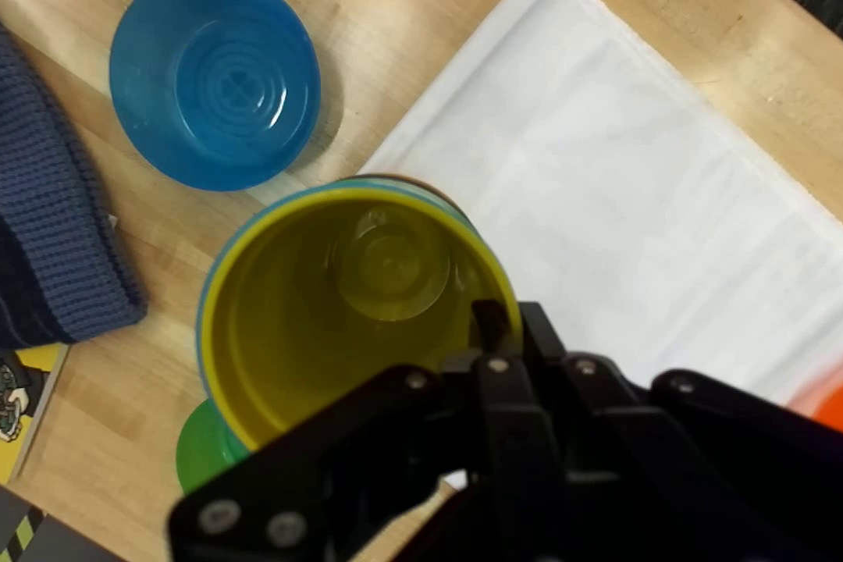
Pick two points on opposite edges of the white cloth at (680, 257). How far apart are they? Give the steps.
True size ≈ 32.6 cm
Endpoints: (452, 60), (816, 375)
Size in pixels = sqrt((816 - 452)^2 + (375 - 60)^2) = 481 px
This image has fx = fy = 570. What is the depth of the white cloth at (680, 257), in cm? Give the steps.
Distance = focal length * true size / size in pixels = 570 * 32.6 / 481 = 38.6 cm
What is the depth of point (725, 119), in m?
0.358
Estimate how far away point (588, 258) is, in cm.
38.3
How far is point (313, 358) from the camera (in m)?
0.215
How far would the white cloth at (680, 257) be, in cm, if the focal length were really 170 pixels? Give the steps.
Distance = focal length * true size / size in pixels = 170 * 32.6 / 481 = 11.5 cm
